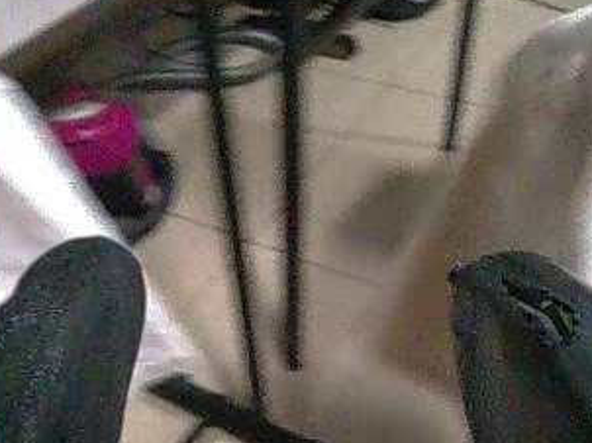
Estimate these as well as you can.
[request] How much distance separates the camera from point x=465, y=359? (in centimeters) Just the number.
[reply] 10.1
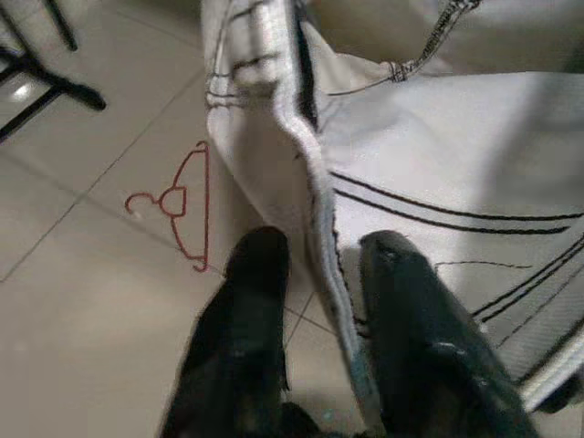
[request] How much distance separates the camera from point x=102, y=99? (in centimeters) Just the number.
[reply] 90.0
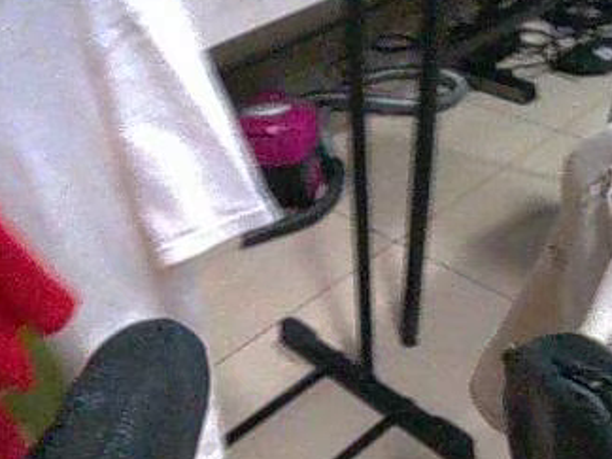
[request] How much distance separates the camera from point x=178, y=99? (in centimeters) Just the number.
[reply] 52.1
